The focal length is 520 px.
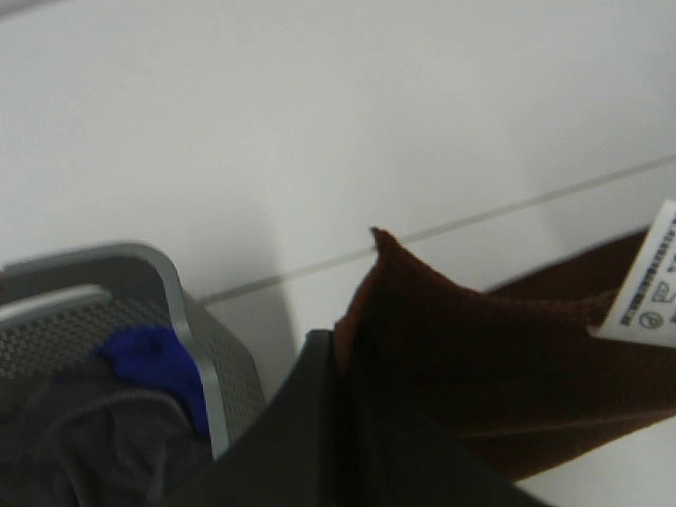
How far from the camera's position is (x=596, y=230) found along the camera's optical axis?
477 mm

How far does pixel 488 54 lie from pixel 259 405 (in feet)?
1.47

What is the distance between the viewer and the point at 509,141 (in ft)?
1.76

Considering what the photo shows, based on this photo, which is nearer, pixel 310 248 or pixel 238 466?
pixel 238 466

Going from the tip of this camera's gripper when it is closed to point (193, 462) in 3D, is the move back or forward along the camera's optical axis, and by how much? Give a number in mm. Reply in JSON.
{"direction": "forward", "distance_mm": 250}

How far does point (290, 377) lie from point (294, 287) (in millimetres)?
415

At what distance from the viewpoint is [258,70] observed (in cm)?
65.1

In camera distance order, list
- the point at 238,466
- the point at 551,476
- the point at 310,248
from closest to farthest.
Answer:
the point at 238,466, the point at 551,476, the point at 310,248

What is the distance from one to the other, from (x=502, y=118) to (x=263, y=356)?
1.127 ft

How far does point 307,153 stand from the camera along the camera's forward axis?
0.58 metres

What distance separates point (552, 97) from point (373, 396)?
54.1 cm

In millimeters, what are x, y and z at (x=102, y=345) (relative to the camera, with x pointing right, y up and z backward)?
(-199, -99, -449)

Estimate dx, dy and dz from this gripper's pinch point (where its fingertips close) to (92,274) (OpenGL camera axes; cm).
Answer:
(-15.5, 0.4, -21.3)

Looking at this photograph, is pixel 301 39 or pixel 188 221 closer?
pixel 188 221

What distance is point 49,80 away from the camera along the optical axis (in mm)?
716

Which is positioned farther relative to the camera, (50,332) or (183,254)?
(183,254)

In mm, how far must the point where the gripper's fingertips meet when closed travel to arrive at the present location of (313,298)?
380

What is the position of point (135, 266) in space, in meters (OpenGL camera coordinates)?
(-0.125, -0.023, -0.328)

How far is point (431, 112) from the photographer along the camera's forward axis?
0.57 metres

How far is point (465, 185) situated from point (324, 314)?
190 mm

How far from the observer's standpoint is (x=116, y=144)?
0.64 meters

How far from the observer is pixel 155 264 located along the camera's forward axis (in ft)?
0.99

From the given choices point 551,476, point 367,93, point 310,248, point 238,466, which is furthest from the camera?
point 367,93

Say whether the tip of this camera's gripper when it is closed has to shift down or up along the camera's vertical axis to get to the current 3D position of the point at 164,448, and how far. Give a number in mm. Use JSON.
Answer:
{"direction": "down", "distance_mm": 125}

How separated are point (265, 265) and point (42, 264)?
0.758 feet

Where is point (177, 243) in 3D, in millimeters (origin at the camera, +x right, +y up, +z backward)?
(-167, -14, -552)

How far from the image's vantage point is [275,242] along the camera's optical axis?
1.743ft
